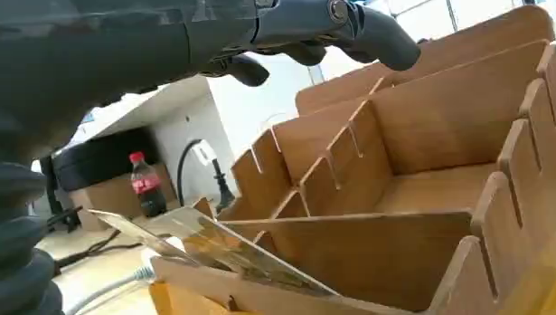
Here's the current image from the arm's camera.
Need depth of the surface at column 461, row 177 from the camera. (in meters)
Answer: I'd say 0.200 meters.
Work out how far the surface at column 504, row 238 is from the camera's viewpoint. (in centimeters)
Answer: About 10.8 centimeters.
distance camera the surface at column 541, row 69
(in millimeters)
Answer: 139 millimeters.
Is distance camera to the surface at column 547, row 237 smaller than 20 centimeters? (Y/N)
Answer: Y
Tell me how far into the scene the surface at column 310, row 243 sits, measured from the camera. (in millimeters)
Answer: It's roughly 166 millimeters from the lens.
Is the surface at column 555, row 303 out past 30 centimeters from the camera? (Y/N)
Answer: N
